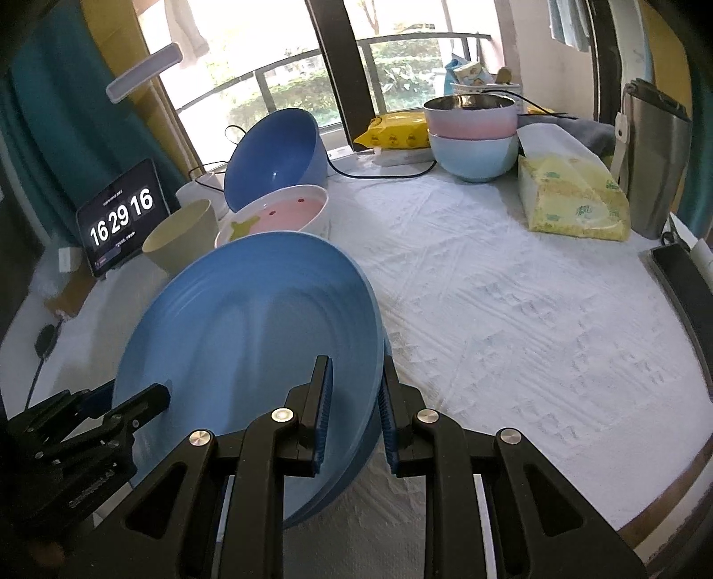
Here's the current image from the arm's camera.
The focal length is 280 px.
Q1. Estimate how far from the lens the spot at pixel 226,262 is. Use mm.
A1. roughly 198 millimetres

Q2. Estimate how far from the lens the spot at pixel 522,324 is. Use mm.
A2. roughly 162 millimetres

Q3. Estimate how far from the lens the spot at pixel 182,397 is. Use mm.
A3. roughly 150 millimetres

